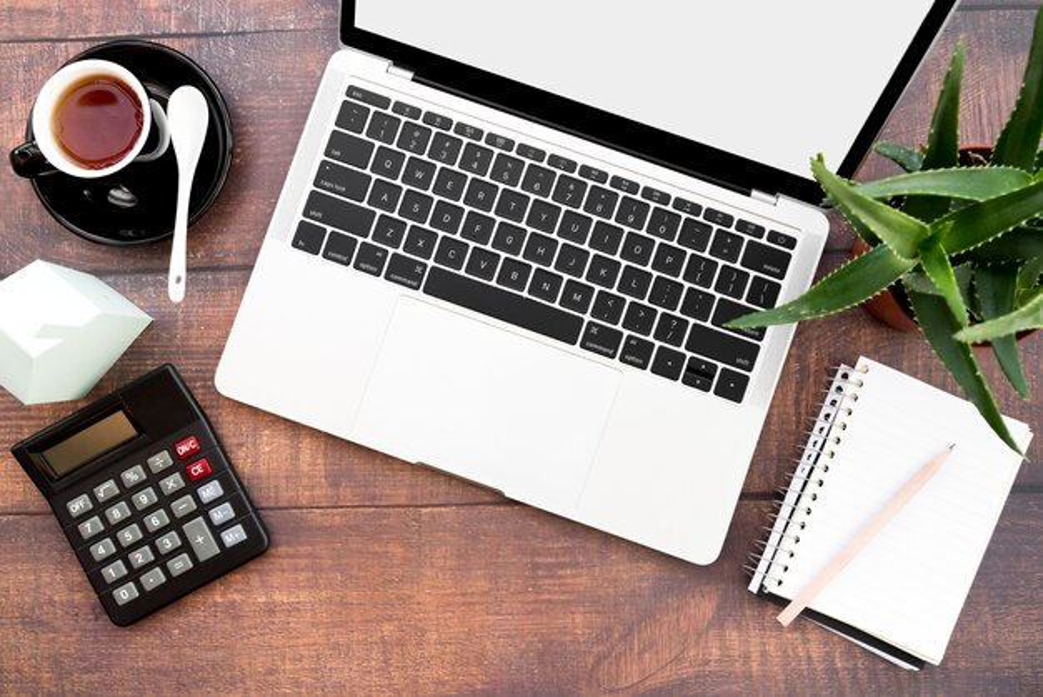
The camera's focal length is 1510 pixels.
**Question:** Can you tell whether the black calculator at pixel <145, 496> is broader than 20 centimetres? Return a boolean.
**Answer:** False

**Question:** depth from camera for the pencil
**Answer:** 87.2 centimetres

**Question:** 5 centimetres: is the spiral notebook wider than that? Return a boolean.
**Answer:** True

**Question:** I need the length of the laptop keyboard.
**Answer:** 27.7 centimetres

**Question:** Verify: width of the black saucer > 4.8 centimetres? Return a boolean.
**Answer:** True

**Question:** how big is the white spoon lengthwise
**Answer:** 12.6 centimetres

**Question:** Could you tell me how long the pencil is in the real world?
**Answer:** 14.4 centimetres

